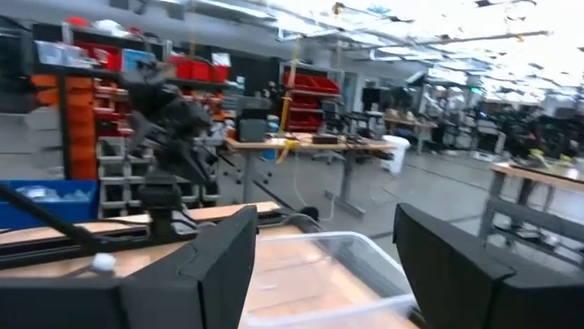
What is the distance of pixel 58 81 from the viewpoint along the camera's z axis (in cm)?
219.2

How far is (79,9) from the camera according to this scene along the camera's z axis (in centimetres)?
425.9

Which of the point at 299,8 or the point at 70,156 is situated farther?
the point at 299,8

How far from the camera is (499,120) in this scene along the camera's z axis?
201.36 inches

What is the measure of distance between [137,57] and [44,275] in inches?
73.39

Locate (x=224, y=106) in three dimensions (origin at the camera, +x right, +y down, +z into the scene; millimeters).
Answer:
(-616, -535, 2757)

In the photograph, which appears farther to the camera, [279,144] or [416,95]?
[416,95]

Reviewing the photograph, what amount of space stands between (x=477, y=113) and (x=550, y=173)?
148.80 inches

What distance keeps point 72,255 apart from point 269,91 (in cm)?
464.0

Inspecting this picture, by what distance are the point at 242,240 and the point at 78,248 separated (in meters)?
0.717

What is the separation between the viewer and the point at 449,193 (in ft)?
13.759

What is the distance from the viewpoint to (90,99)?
2.206 m

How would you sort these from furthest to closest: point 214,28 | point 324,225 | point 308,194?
1. point 214,28
2. point 308,194
3. point 324,225

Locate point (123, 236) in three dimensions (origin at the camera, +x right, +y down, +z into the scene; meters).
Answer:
(-0.385, 0.166, 0.686)

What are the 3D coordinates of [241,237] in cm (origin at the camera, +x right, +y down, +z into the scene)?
(-1.4, 2.0, 8.4)

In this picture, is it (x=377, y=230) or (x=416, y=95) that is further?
(x=416, y=95)

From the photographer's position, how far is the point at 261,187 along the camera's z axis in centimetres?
369.3

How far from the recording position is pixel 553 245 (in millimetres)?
2241

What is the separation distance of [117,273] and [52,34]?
4.488 metres

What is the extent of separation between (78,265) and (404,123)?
5.956 metres

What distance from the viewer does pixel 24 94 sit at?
4224 millimetres

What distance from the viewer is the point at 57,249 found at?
0.618 metres

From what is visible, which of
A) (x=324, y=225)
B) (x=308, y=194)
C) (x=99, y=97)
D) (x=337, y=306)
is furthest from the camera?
(x=308, y=194)
